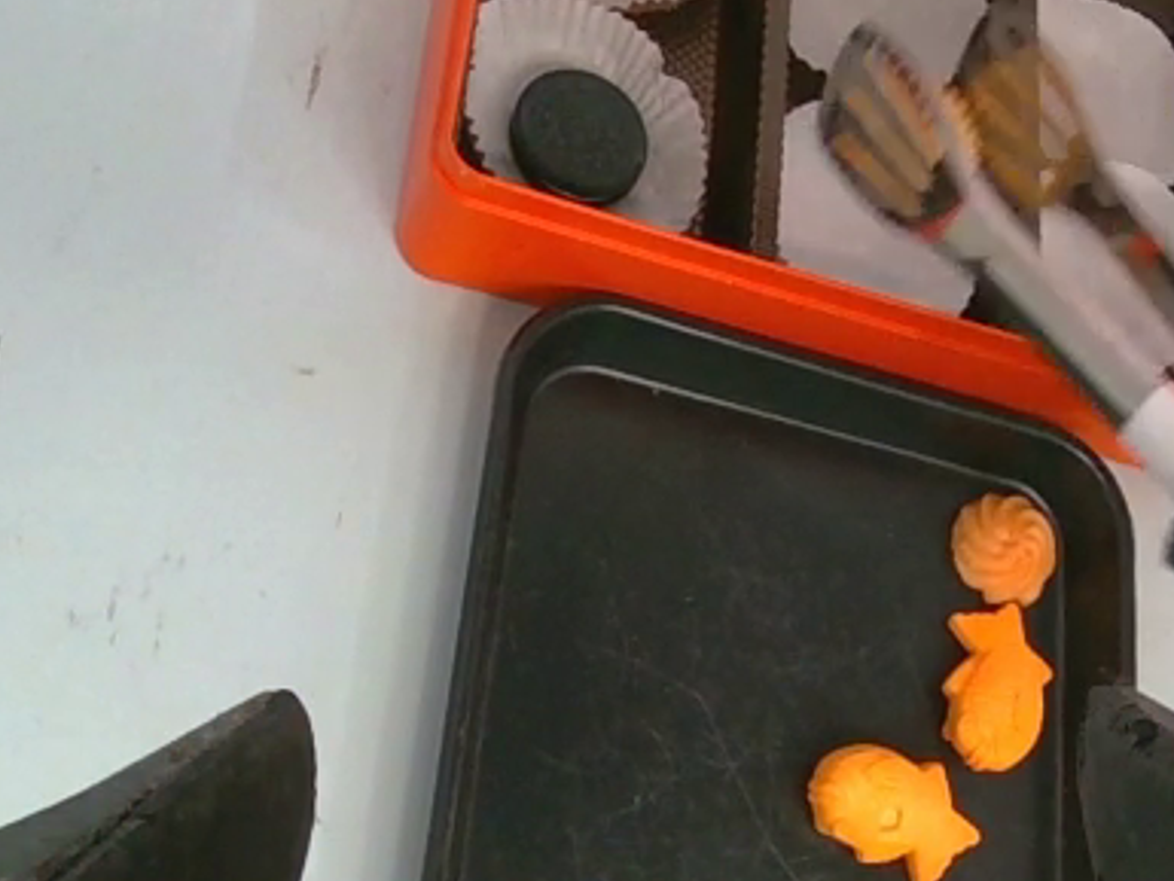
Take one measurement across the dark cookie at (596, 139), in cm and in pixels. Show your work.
Physical span ≈ 4.6 cm
Opposite edges: (514, 114), (648, 156)
Span in the image = sqrt((648 - 514)^2 + (156 - 114)^2) = 140 px
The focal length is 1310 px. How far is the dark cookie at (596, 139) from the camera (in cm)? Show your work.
Distance = focal length * physical span / span in the image = 1310 * 4.6 / 140 = 43.0 cm
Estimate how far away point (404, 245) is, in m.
0.408
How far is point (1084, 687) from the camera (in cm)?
47.0
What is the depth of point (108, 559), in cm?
35.6
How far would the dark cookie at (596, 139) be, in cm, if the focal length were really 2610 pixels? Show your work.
Distance = focal length * physical span / span in the image = 2610 * 4.6 / 140 = 85.8 cm
